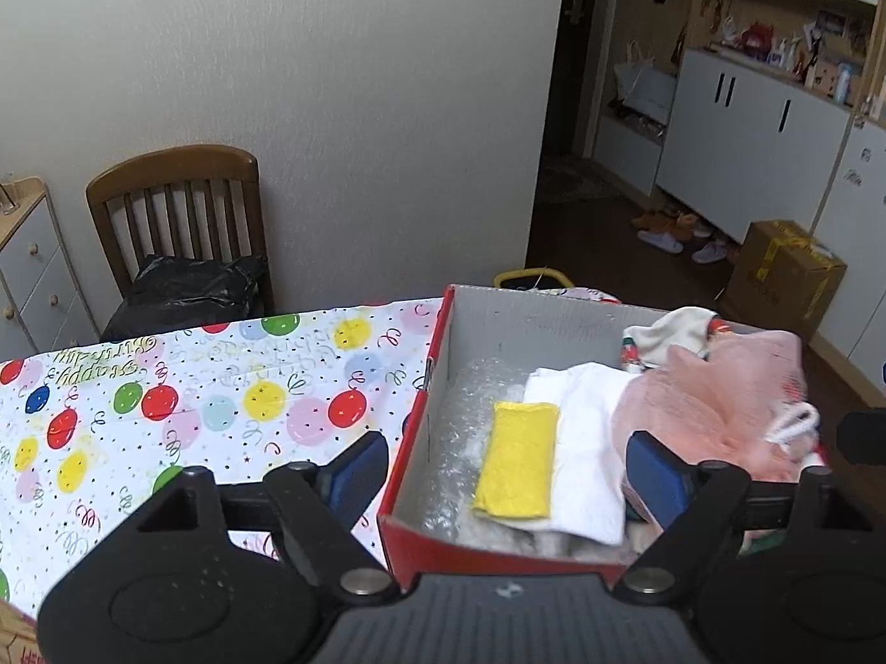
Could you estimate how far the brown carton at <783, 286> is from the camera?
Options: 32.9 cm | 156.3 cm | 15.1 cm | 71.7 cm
156.3 cm
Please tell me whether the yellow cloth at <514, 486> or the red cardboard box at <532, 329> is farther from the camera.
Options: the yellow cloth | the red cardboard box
the red cardboard box
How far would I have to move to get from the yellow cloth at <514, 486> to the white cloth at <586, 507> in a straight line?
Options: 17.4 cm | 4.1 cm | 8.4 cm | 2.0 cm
4.1 cm
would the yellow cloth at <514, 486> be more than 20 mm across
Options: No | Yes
Yes
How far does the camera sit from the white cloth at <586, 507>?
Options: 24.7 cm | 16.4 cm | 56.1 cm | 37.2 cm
24.7 cm
